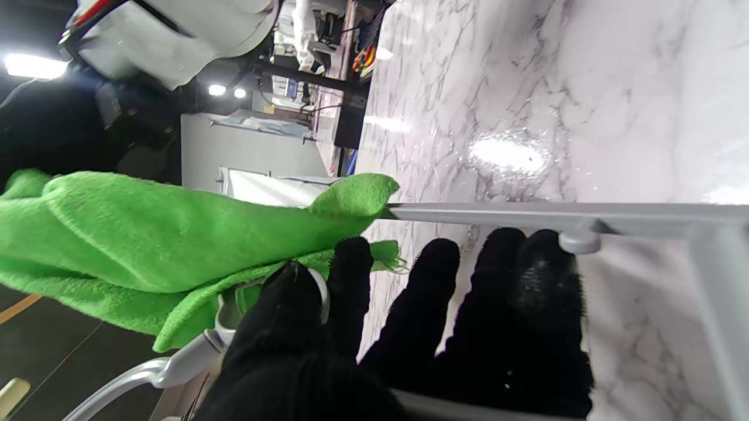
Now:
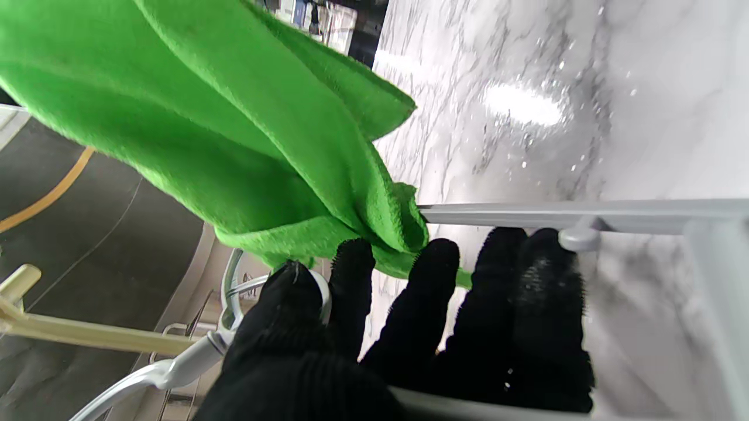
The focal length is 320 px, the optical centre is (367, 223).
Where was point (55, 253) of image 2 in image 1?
[46, 347]
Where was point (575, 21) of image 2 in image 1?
[535, 121]
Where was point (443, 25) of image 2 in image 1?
[420, 110]
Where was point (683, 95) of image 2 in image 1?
[641, 199]
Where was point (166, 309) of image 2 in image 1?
[159, 401]
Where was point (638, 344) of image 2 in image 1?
out of view
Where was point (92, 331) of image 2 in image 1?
out of view
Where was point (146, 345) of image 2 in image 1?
out of view
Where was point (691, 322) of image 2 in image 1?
out of view
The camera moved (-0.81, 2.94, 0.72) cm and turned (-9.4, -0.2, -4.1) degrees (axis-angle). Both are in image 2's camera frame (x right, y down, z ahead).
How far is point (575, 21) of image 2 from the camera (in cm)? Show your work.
In image 1: (535, 121)
Lens distortion: small
Without the rotation = (535, 121) rotated by (9.4, 0.2, 4.1) degrees = (557, 73)
Disparity in y = 73 - 21 = 52 px
Pixels from centre = 73 - 223 = -150 px
Depth = (focal length × move down - pixels from centre × move ahead) / disparity = (320 × 2.94 - (-150) × 0.72) / 52 = (940.8 - (-108)) / 52 = 1048.8 / 52 = 20.2 cm
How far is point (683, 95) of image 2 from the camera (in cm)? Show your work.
In image 1: (641, 199)
Lens distortion: small
Without the rotation = (641, 199) rotated by (9.4, 0.2, 4.1) degrees = (652, 165)
Disparity in y = 165 - 95 = 70 px
Pixels from centre = 165 - 223 = -58 px
Depth = (focal length × move down - pixels from centre × move ahead) / disparity = (320 × 2.94 - (-58) × 0.72) / 70 = (940.8 - (-41.76)) / 70 = 982.56 / 70 = 14.0 cm
